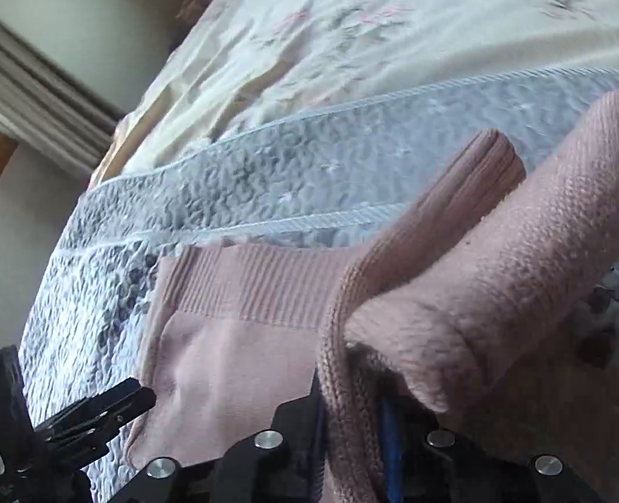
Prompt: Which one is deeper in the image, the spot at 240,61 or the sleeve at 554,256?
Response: The spot at 240,61

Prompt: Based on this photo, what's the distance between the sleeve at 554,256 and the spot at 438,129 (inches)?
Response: 11.1 inches

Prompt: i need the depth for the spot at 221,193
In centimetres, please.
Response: 44.8 centimetres

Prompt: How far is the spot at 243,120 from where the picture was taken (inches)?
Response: 19.6 inches

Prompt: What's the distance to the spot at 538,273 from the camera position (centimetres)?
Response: 7.6 centimetres

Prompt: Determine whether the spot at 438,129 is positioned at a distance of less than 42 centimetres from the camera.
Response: Yes

